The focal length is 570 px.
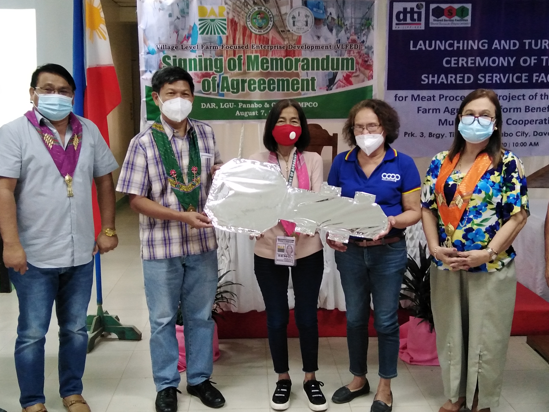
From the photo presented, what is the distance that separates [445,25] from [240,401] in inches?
104

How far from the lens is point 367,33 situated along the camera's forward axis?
3.71 meters

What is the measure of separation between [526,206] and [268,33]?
2026mm

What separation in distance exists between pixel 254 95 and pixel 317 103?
0.41 meters

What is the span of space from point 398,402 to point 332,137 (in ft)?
5.40

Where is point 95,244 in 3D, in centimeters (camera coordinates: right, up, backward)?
(-83, -18, -268)

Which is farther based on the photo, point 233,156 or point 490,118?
point 233,156

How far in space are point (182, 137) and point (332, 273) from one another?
1.61m

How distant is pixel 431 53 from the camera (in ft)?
12.3

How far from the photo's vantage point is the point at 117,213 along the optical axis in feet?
26.9

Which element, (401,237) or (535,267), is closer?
(401,237)

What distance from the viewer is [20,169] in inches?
93.3

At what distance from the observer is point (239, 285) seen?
3.81 meters

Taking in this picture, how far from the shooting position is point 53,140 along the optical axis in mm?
2432

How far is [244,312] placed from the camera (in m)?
3.81

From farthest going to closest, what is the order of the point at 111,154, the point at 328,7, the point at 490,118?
the point at 328,7 > the point at 111,154 > the point at 490,118

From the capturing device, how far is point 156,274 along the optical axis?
2625 millimetres

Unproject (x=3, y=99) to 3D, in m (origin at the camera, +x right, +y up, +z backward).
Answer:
(-1.69, 0.67, -3.60)

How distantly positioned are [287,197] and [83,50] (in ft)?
5.73

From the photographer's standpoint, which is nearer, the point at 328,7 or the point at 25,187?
the point at 25,187

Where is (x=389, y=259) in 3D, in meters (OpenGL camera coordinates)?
(0.51, -0.24, -2.53)

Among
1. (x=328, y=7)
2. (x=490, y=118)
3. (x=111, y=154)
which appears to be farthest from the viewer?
(x=328, y=7)

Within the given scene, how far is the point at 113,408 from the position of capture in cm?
279
